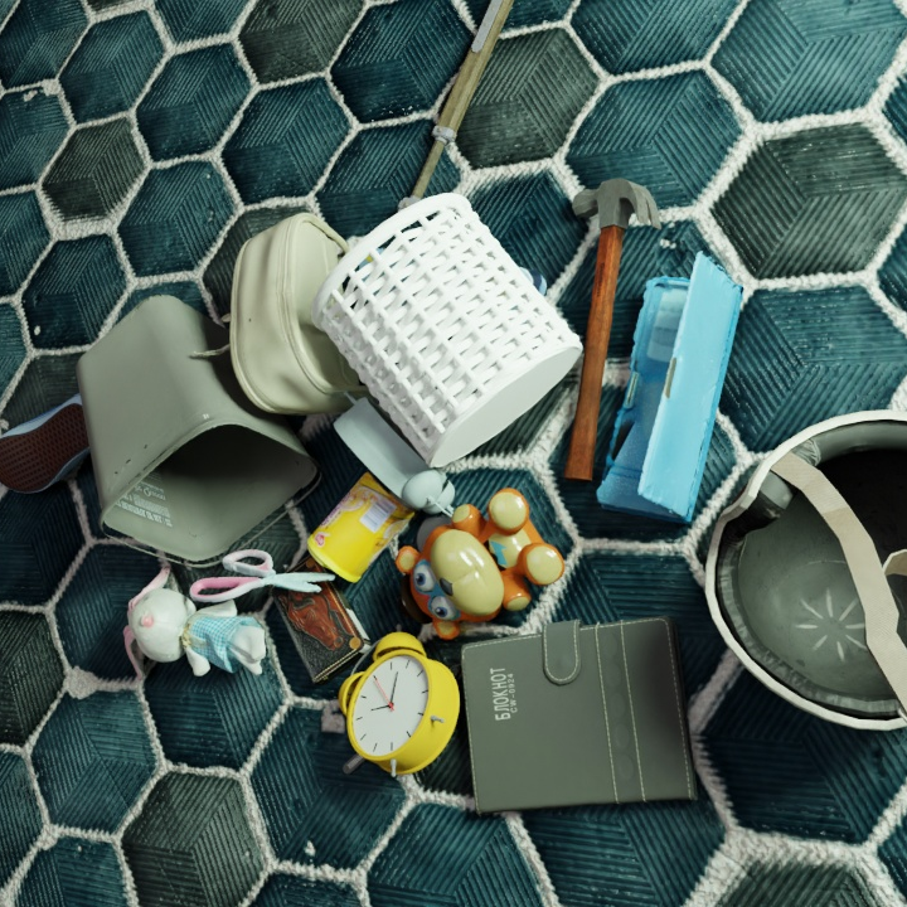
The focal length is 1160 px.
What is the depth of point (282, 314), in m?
1.16
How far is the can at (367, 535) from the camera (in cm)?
118.8
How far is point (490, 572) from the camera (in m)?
1.05
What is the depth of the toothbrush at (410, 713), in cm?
114.3
